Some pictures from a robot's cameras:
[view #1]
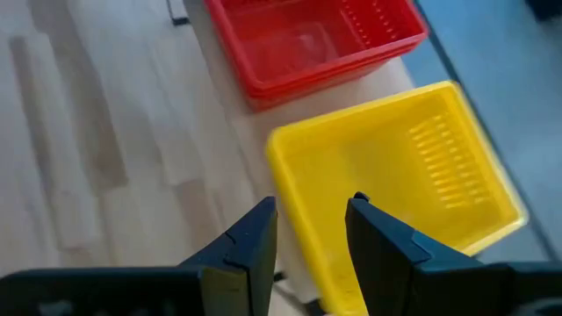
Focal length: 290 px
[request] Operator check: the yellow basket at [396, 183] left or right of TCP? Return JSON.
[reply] {"result": "right"}
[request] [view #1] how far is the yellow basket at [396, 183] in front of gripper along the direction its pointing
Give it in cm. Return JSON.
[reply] {"result_cm": 12.8}
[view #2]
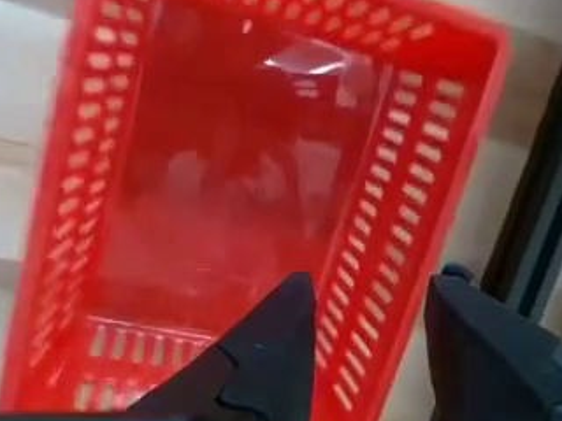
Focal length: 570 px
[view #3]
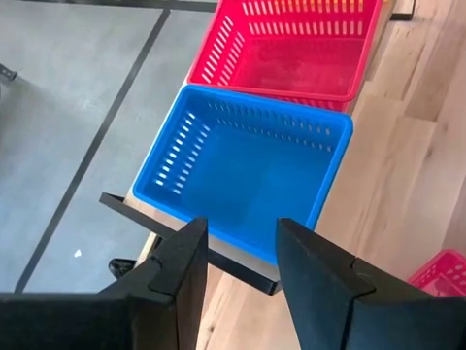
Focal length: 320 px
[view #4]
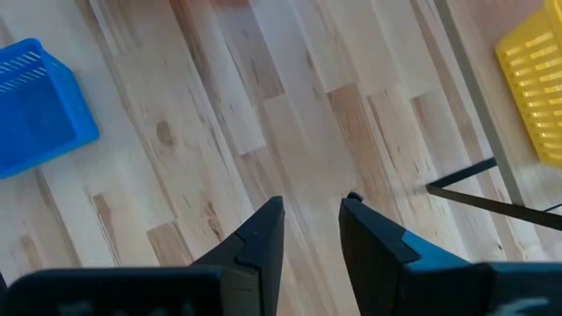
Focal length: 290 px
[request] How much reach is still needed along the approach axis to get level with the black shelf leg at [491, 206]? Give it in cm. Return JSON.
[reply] {"result_cm": 10.7}
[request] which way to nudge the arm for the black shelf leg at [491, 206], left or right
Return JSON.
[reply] {"result": "right"}
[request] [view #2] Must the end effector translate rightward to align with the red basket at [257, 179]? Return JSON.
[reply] {"result": false}
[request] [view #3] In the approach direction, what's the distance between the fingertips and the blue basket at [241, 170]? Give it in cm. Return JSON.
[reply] {"result_cm": 20.1}
